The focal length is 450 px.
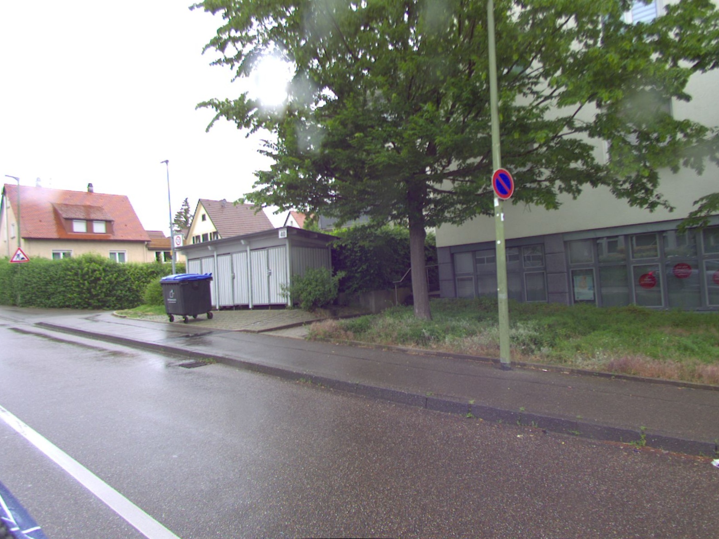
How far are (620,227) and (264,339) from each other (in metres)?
8.56

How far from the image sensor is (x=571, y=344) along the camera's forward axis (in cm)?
658

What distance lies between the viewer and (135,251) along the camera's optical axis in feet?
143

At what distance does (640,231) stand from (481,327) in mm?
5030

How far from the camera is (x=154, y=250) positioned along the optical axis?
44858 millimetres

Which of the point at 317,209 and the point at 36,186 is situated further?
the point at 36,186

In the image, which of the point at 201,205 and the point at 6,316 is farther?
the point at 201,205

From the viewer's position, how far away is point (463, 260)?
44.4 feet

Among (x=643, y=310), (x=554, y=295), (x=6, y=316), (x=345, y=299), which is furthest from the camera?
(x=6, y=316)

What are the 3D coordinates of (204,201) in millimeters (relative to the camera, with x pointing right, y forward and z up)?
(-19195, 54902, 8192)

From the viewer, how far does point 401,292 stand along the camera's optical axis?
14.6m

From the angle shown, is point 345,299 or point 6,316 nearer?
point 345,299

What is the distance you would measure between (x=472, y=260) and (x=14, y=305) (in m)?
21.9

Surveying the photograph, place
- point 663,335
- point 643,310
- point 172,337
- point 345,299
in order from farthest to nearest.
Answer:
point 345,299
point 172,337
point 643,310
point 663,335

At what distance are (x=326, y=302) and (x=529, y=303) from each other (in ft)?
17.9

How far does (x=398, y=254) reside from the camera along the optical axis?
47.9 feet

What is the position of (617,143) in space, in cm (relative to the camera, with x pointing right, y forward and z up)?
(360, 633, 171)

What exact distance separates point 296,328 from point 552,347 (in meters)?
5.94

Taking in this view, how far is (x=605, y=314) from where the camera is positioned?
31.2 feet

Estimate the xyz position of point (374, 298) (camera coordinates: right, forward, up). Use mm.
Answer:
(452, 13443, -831)

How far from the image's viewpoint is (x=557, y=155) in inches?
301

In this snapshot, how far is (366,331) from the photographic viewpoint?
28.4ft

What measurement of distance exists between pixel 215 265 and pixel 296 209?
428 centimetres
